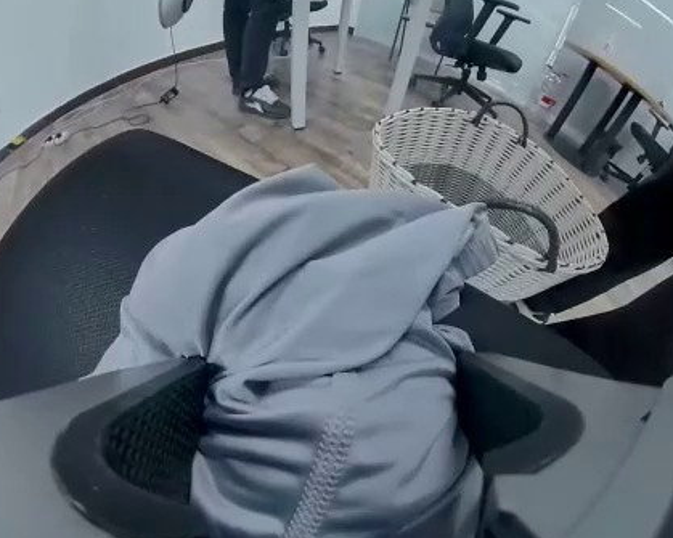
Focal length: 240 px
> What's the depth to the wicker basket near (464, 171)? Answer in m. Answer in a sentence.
The camera is separated from the wicker basket near (464, 171) by 0.526 m.
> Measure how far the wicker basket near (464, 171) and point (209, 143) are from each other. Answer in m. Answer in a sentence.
The segment joining the wicker basket near (464, 171) and point (209, 143) has a length of 0.980 m.
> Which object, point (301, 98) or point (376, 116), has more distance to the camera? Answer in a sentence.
Between point (301, 98) and point (376, 116), the object deeper in the scene is point (376, 116).
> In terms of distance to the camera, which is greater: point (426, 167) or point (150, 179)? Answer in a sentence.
In terms of distance to the camera, between point (426, 167) and point (150, 179) the larger belongs to point (426, 167).
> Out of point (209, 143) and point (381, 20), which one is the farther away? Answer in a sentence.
Of point (209, 143) and point (381, 20), the one sitting further away is point (381, 20).
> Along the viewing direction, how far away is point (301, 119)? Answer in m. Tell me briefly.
Point (301, 119) has a depth from the camera of 0.939 m.
